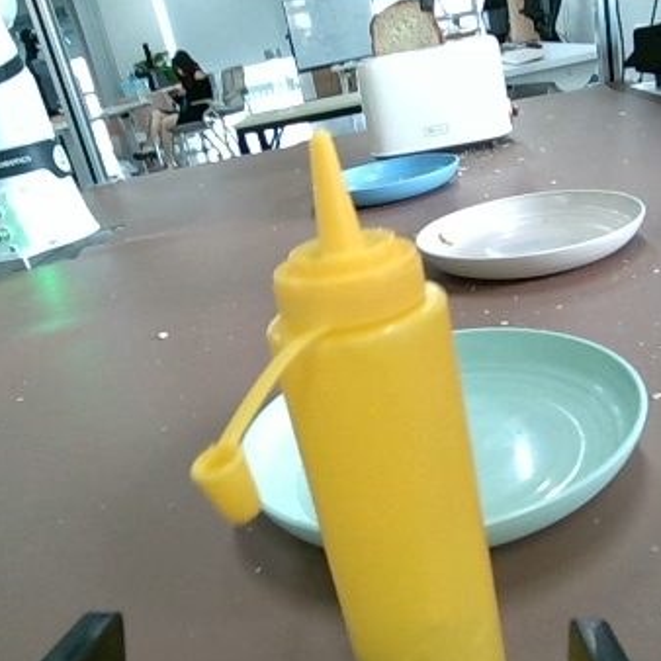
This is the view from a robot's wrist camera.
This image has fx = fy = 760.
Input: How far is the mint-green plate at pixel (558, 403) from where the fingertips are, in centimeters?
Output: 25.0 cm
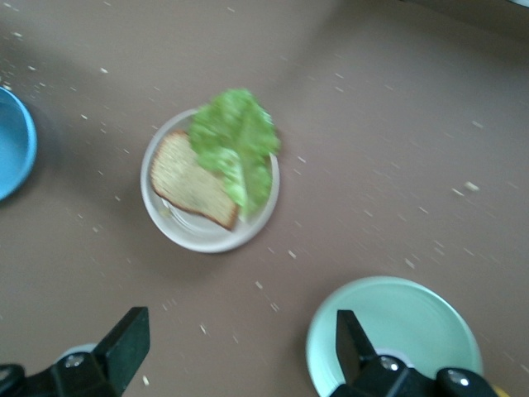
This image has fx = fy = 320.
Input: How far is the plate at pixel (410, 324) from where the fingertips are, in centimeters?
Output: 32.2 cm
